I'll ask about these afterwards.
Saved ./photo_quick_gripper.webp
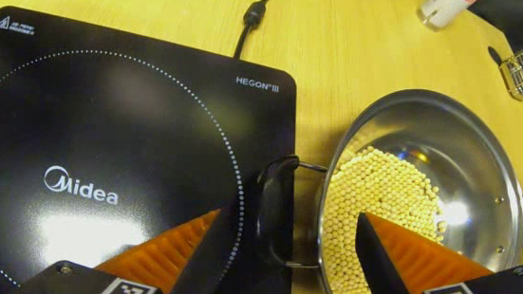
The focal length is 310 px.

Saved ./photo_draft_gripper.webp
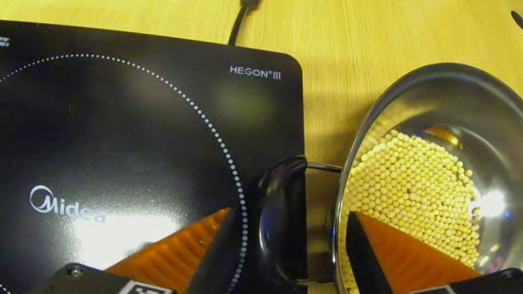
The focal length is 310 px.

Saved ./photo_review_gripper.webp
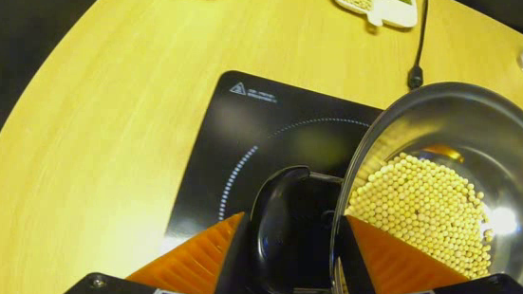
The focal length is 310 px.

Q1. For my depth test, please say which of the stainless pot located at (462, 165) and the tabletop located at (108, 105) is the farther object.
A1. The tabletop

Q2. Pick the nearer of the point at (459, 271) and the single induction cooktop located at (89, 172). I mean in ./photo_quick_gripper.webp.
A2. The point at (459, 271)

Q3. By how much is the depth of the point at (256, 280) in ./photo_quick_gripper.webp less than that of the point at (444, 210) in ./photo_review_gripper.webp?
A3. 0.049 meters

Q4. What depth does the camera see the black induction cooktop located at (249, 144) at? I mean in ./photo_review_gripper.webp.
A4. About 0.241 meters

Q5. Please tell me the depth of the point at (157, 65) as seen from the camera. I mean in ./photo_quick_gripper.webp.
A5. About 0.202 meters

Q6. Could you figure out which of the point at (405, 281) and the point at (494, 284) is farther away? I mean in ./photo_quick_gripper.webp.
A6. The point at (405, 281)

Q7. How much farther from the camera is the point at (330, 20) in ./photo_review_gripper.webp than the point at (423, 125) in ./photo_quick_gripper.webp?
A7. 0.127 meters

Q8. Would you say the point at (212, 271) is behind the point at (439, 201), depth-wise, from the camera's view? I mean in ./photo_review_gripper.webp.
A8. Nope

